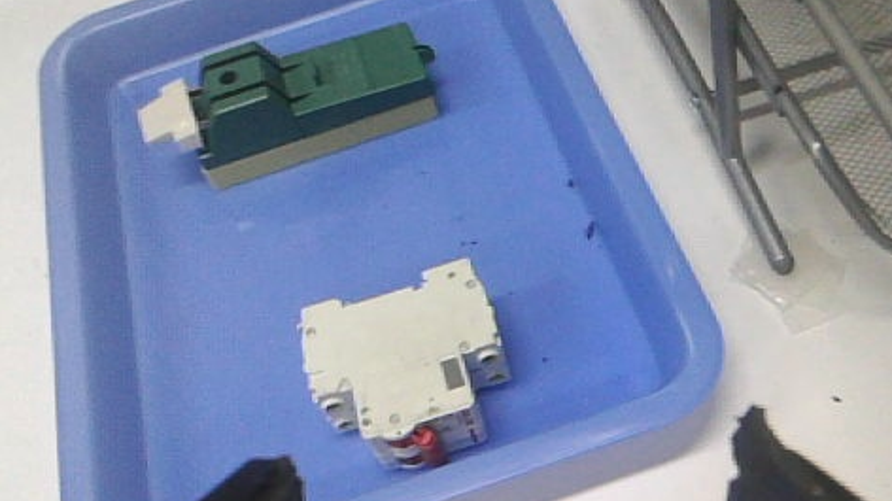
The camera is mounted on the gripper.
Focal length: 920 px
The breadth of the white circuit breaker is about 74 mm.
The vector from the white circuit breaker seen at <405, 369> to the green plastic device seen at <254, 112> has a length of 159 mm.
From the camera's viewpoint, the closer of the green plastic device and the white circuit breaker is the white circuit breaker.
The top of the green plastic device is 49 mm above the table.
